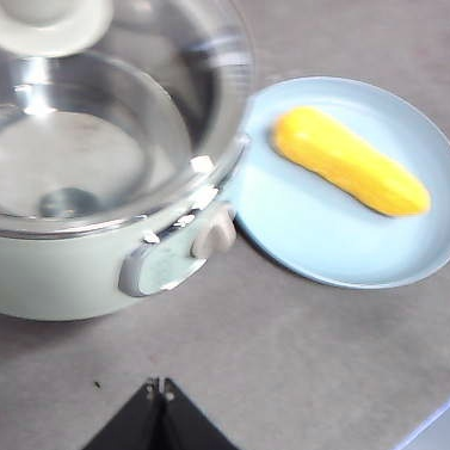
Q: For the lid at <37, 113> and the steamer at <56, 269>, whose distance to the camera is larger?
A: The lid
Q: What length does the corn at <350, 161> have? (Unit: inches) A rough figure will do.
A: Approximately 5 in
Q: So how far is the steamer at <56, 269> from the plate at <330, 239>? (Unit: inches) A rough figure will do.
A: Approximately 9 in
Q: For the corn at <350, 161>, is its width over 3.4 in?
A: No
